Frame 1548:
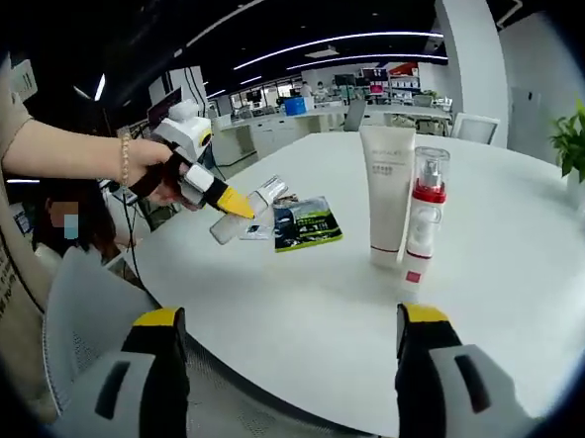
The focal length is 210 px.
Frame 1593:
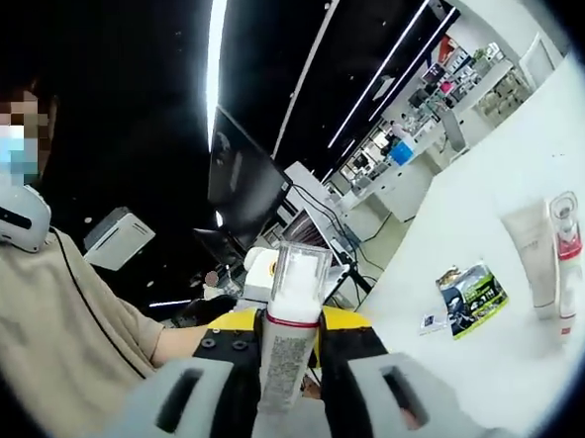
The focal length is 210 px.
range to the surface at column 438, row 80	294.1 cm.
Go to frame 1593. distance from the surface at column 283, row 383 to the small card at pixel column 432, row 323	36.6 cm.
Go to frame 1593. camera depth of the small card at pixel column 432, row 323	30.5 cm.
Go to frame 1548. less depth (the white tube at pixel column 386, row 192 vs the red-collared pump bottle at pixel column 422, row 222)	The red-collared pump bottle.
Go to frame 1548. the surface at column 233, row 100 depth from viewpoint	481.8 cm.
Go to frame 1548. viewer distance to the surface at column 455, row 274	21.8 cm.
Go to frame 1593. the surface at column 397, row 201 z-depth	279.3 cm.
